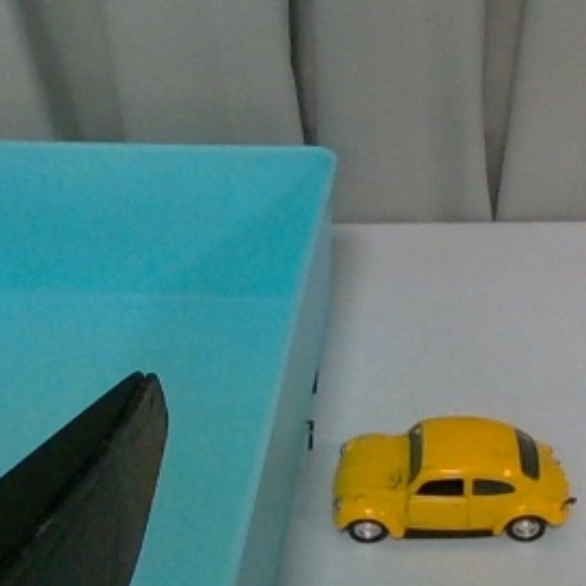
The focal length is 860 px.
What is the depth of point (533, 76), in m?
0.516
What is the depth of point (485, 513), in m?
0.360
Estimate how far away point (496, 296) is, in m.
0.515
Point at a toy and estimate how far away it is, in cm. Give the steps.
Pixel: (464, 475)
Edge pixels: (335, 479), (565, 479)
Size in pixels = 565 − 335 = 230 px
True size ≈ 10.0 cm
Depth = focal length × true size ÷ size in pixels = 860 × 10.0 ÷ 230 = 37.4 cm
